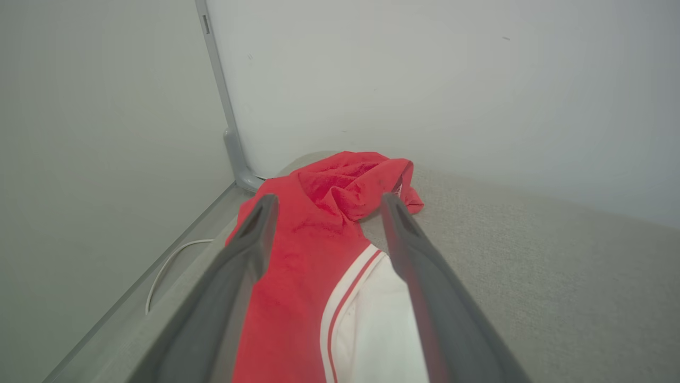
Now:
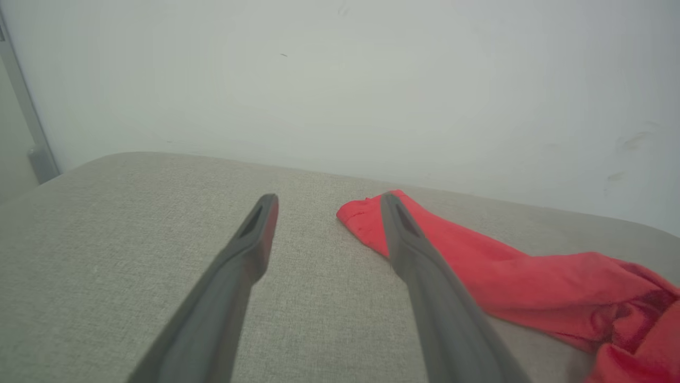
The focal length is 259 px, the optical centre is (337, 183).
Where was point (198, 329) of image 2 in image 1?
on the gripper
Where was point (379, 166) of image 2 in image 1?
[603, 187]
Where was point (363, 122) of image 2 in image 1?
[599, 131]
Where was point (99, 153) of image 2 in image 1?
[283, 139]
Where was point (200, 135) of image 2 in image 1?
[381, 130]
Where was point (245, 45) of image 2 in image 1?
[460, 32]
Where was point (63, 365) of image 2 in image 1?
out of view
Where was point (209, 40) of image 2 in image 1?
[416, 28]
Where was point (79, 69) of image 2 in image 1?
[277, 62]
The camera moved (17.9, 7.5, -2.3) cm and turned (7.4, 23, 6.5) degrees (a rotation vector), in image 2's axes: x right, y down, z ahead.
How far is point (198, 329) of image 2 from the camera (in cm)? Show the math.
In image 1: it moves with the camera, so can't triangulate
Estimated depth ≈ 5.6 cm
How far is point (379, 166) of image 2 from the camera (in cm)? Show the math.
In image 1: (603, 187)
Lens distortion: too large to triangulate
Estimated depth ≈ 64.2 cm
